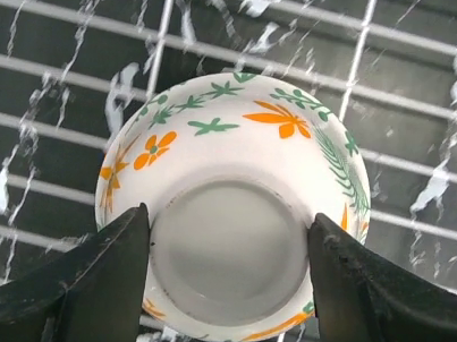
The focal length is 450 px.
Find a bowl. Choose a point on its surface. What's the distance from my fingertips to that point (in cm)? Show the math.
Where the fingertips would meet: pixel (228, 221), depth ≈ 14.9 cm
Bowl: pixel (234, 159), depth ≈ 13.6 cm
Forward = object depth − fingertip depth = 13.6 − 14.9 = -1.3 cm
Right of the fingertips ≈ 0.2 cm
Down from the fingertips ≈ -2.1 cm
Distance = √(forward² + right² + down²) = √((-1.3)² + 0.2² + (-2.1)²) = 2.5 cm
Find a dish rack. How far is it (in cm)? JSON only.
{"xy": [377, 26], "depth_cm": 23.0}
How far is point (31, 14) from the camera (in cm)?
23.5
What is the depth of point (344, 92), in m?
0.24
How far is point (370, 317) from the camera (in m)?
0.08
